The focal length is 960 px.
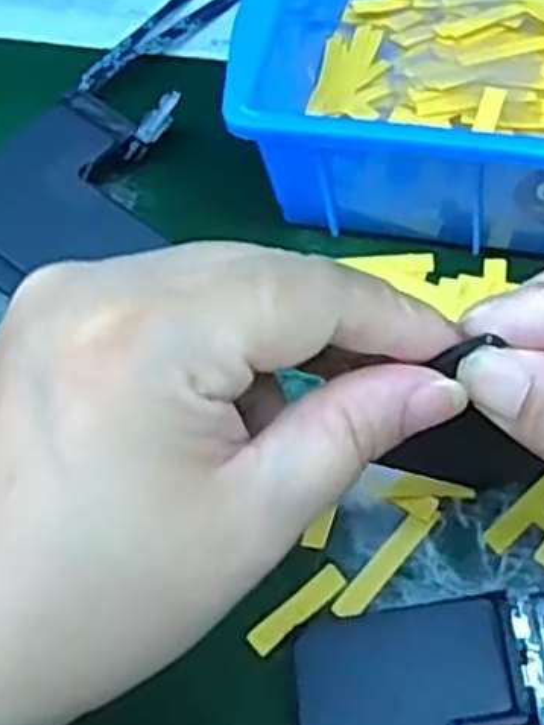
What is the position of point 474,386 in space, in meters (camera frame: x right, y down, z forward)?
(0.042, 0.005, 0.193)

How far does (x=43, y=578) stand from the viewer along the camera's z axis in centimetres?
16.5

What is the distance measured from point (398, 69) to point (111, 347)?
19.4 centimetres

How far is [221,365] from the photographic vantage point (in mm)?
167

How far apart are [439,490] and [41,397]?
14.4cm

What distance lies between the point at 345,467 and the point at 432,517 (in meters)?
0.091

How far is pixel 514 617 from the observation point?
0.829 ft

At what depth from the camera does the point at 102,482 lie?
16.2 centimetres

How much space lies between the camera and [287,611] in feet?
0.877

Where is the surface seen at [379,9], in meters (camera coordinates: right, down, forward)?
(0.038, -0.126, 0.334)

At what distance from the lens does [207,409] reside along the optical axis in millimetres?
167

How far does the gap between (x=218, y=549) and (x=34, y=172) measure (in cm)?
19.4

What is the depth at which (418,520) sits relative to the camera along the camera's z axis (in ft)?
0.891

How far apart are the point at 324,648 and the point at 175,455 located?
116 millimetres

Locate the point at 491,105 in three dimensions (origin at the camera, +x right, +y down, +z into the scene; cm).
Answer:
(7.1, -8.3, 30.0)

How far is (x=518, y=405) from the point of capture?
18.9 centimetres

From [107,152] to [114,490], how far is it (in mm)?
192

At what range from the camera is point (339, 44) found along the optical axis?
1.100ft
